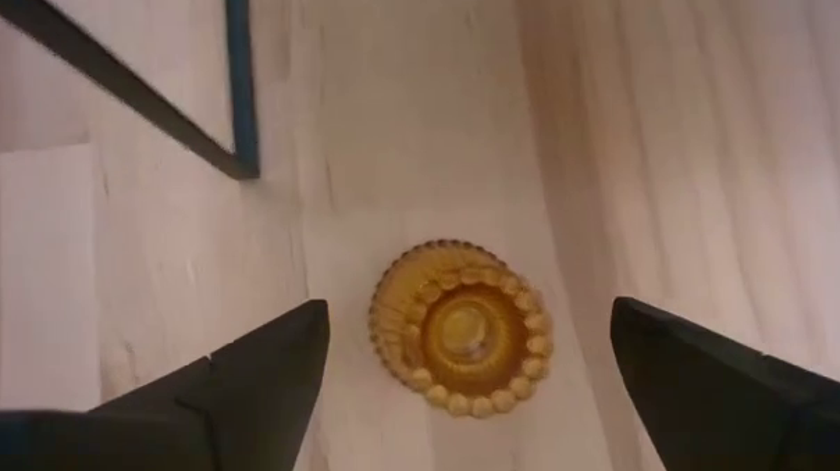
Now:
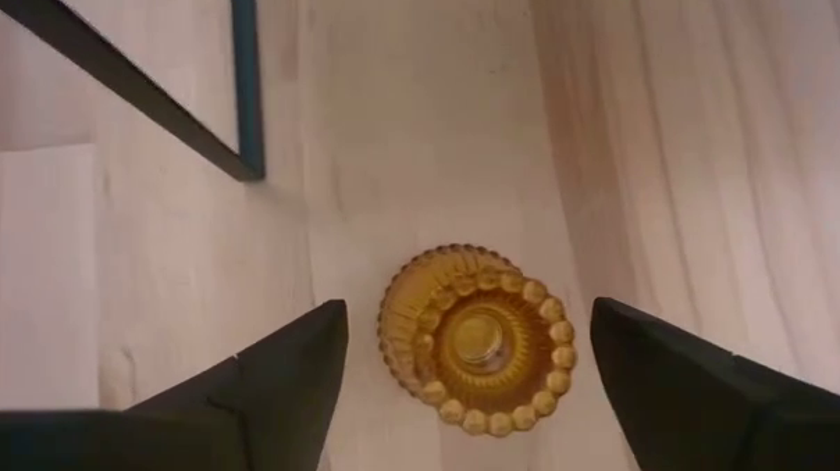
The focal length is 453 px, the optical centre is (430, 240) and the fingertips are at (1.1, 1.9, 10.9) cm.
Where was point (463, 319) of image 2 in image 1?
[449, 311]
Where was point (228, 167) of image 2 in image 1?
[223, 166]
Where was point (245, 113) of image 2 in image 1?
[240, 113]
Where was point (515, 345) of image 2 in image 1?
[497, 335]
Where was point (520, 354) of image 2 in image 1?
[502, 344]
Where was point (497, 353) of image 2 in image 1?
[481, 343]
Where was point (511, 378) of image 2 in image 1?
[493, 366]
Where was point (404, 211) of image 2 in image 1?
[394, 208]
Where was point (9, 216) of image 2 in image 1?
[10, 216]
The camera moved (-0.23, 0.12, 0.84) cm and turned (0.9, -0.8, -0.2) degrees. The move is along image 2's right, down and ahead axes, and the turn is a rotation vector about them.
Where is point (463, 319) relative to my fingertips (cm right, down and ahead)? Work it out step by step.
Same point in image 1: (449, 311)
Lens distortion: small
Without the rotation = (449, 311) rotated by (-0.9, 0.8, 0.2) degrees = (455, 318)
Shift in x = 455 - 463 = -8 px, too small to triangulate
Estimated depth ~ 10.6 cm
Right of the camera = (x - centre x) * depth / focal length = (463 - 430) * 10.6 / 453 = 0.8 cm
Down from the camera = (y - centre y) * depth / focal length = (319 - 240) * 10.6 / 453 = 1.8 cm
From the fingertips = (right, down, depth) - fingertips = (0.8, 1.8, 10.6) - (1.1, 1.9, 10.9) = (-0.3, -0.1, -0.3) cm
Would the fingertips close on that exact spot? yes
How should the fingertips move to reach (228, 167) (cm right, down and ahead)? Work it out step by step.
Same point in image 1: (223, 166)
Lens distortion: small
Without the rotation = (223, 166) rotated by (-0.9, 0.8, 0.2) degrees = (231, 173)
Shift in y = 173 - 167 = 6 px, too small to triangulate
Estimated depth ~ 17.6 cm
Right of the camera = (x - centre x) * depth / focal length = (228 - 430) * 17.6 / 453 = -7.8 cm
Down from the camera = (y - centre y) * depth / focal length = (167 - 240) * 17.6 / 453 = -2.8 cm
From the fingertips = (right, down, depth) - fingertips = (-7.8, -2.8, 17.6) - (1.1, 1.9, 10.9) = (-8.9, -4.7, 6.7) cm
Would the fingertips close on that exact spot? no
